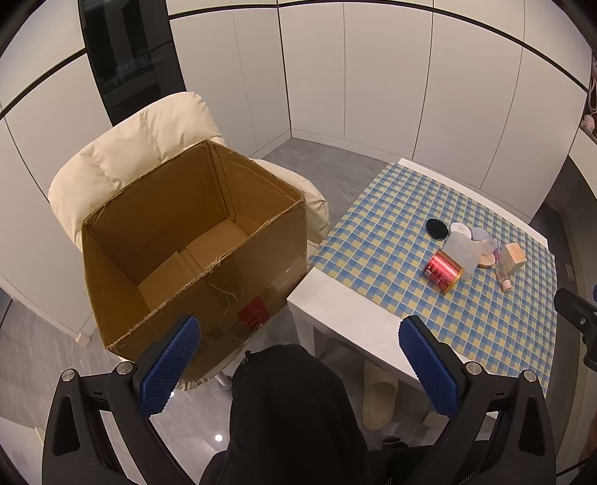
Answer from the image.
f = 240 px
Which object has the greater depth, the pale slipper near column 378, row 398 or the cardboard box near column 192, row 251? pale slipper
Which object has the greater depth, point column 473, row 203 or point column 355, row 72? point column 355, row 72
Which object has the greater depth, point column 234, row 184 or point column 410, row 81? point column 410, row 81
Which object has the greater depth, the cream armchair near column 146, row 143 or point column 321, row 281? cream armchair near column 146, row 143
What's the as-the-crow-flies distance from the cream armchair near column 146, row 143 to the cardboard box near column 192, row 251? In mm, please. 330
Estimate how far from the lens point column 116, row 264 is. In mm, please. 377
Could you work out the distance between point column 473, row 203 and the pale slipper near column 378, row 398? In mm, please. 634
